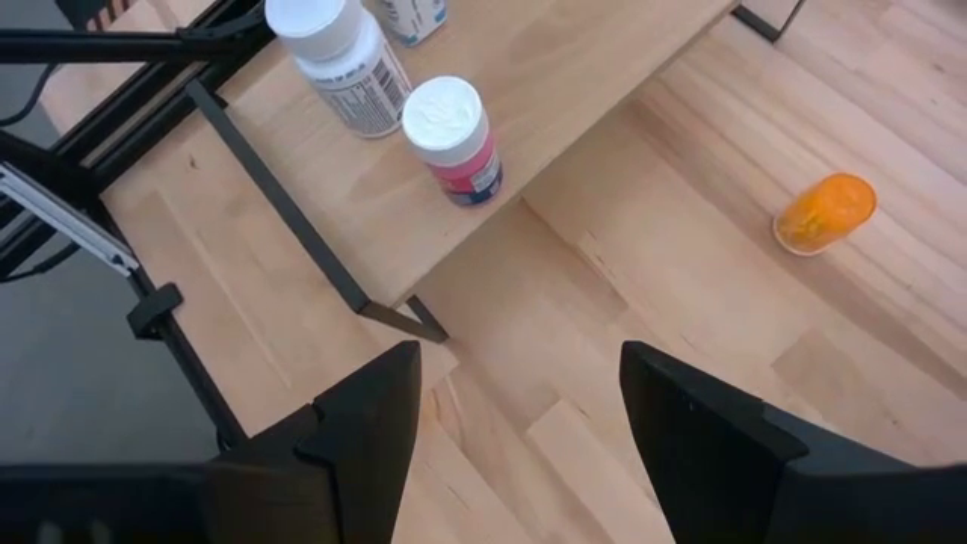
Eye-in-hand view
**Question:** In a copy of this image mirrored top-to-bottom, is the orange bottle at <834, 206> to the right or left of the pink-bodied bottle at <444, 115>?
**Answer:** right

**Question:** Which side of centre would the white bottle at <327, 29> appear on in a copy of this photo wrongly mirrored left-to-right once, left or right?
**Answer:** right

**Question:** Were the photo reflected across its horizontal midline, where would the orange bottle at <834, 206> end up, left or right?
**Answer:** right

**Question:** If the camera fired its flash, would the pink-bodied bottle at <444, 115> catch more of that light than the orange bottle at <834, 206>?
**Answer:** yes

**Question:** After a pan to centre the white bottle at <327, 29> that goes twice as far as needed, on which side of centre does the white bottle at <327, 29> end up, right or left?
**Answer:** right

